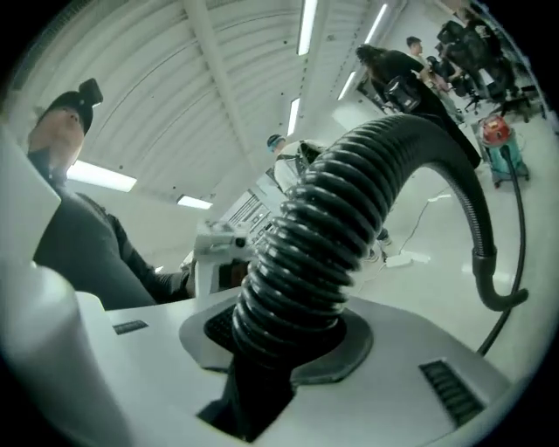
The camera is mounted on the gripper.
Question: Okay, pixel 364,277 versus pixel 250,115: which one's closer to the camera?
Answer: Pixel 364,277

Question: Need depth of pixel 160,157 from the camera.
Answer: 5.2 ft

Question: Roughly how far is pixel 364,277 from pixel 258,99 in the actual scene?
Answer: 11.3 ft

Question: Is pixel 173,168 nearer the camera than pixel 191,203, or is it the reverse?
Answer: Pixel 173,168

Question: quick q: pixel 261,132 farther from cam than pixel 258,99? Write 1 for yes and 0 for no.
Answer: 1

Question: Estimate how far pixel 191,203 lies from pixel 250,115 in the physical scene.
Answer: 7.5 ft

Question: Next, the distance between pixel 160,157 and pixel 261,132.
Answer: 8.2 ft

